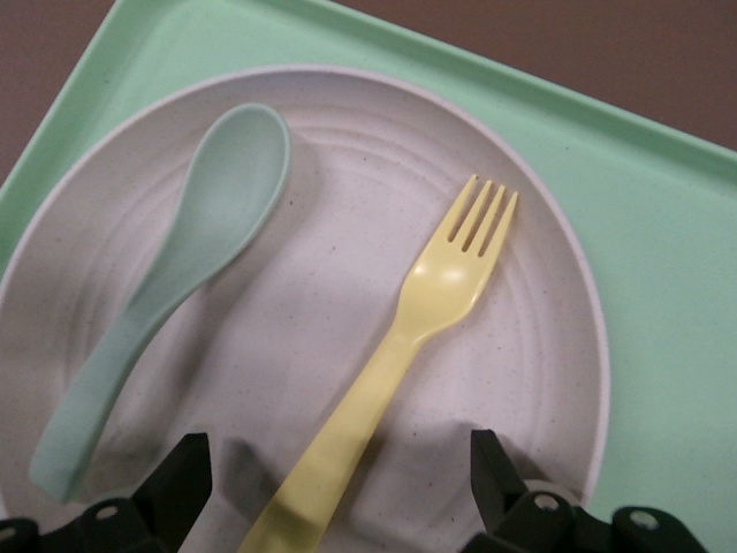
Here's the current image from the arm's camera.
**Question:** Seen from the camera, is the motion right or left when the hand shifts sideways from where the spoon at (x=238, y=167) is to where the fork at (x=449, y=275) is?
**Answer:** Right.

**Question:** If the photo is flipped horizontally, on which side of the spoon at (x=238, y=167) would the fork at (x=449, y=275) appear: left or right?
**Answer:** Left.

